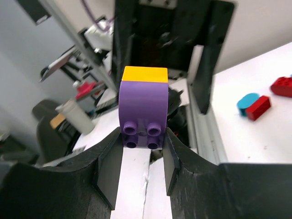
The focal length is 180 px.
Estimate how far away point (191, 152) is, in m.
0.09
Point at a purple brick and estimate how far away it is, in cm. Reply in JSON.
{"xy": [142, 111], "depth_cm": 11.6}
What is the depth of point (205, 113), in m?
0.17
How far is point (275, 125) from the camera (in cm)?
41.1
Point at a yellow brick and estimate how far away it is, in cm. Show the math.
Pixel: (145, 74)
Endpoints: (123, 73), (168, 75)
Size in pixels = sqrt((168 - 123)^2 + (75 - 73)^2) = 45 px
Actual size: about 3.1 cm
Depth = focal length * actual size / size in pixels = 180 * 3.1 / 45 = 12.4 cm
